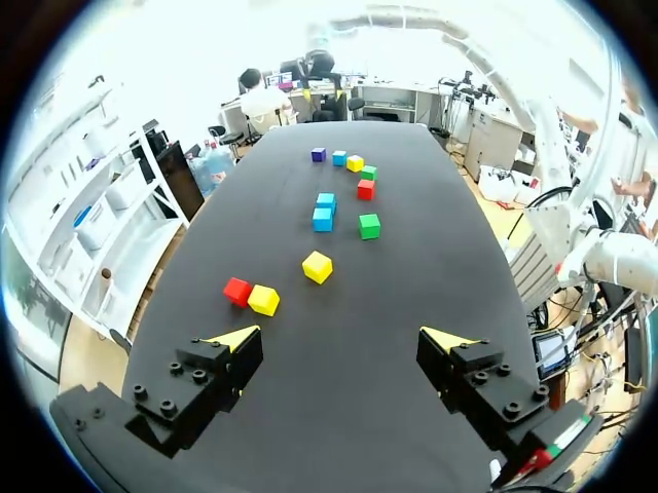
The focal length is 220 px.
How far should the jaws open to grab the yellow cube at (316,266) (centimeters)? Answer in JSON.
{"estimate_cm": 4.0}
